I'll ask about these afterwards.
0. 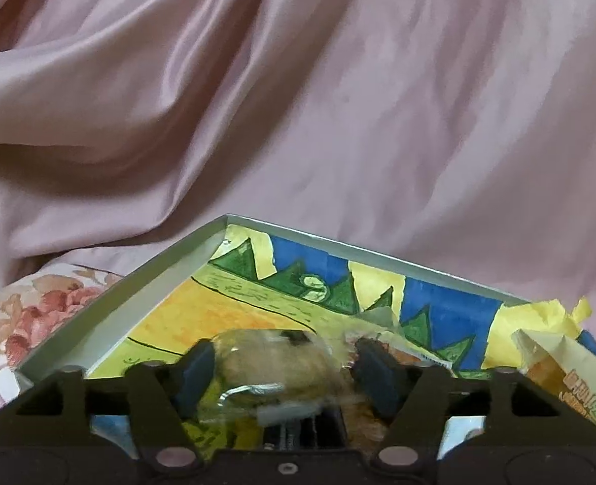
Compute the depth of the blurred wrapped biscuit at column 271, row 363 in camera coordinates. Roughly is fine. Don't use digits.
thirteen centimetres

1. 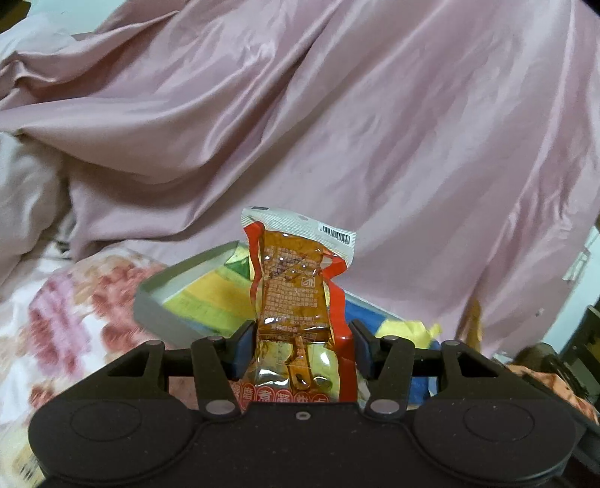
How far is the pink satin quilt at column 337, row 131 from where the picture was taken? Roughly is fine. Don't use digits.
forty-five centimetres

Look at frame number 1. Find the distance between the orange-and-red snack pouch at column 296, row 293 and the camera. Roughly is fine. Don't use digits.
fifteen centimetres

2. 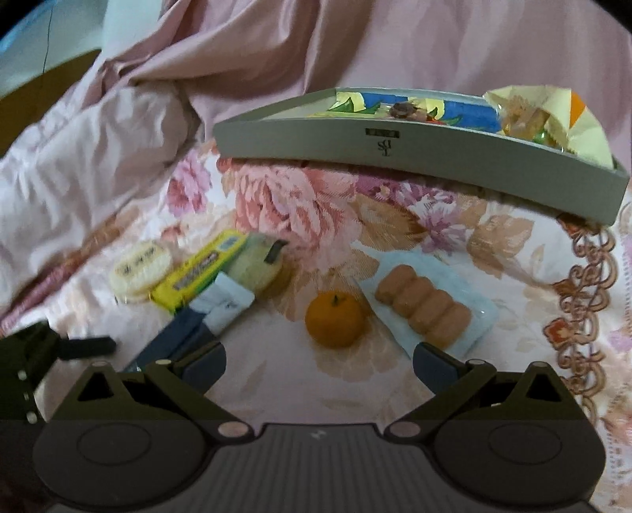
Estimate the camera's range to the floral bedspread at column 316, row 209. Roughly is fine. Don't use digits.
twenty-four centimetres

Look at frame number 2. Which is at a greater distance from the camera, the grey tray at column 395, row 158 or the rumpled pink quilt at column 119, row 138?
the rumpled pink quilt

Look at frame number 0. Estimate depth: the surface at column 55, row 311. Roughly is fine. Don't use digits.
twenty-one centimetres

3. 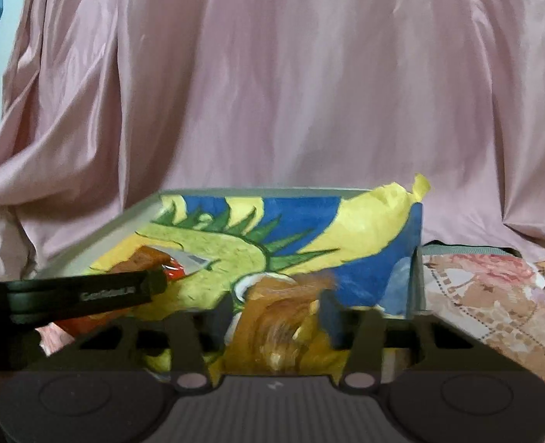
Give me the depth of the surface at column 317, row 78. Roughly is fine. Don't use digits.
thirty-two centimetres

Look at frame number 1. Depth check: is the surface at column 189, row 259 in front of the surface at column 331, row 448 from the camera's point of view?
no

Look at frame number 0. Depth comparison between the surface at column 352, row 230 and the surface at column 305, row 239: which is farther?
the surface at column 352, row 230

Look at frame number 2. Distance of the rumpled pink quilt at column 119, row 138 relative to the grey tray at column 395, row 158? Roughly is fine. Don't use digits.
thirty-eight centimetres

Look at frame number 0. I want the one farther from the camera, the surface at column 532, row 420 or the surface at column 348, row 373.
the surface at column 348, row 373

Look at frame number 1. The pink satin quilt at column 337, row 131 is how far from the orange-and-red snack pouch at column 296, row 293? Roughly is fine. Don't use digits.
thirty-eight centimetres

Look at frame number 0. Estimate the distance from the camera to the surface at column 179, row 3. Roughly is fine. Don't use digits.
twenty-five centimetres

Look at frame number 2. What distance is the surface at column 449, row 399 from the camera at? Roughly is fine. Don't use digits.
six centimetres

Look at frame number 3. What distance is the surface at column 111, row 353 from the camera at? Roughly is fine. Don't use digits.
six centimetres

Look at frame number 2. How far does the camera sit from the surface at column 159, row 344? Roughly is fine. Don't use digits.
eighteen centimetres

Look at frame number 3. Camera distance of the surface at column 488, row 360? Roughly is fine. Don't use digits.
five centimetres

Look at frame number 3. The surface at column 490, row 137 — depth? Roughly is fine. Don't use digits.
thirty-four centimetres

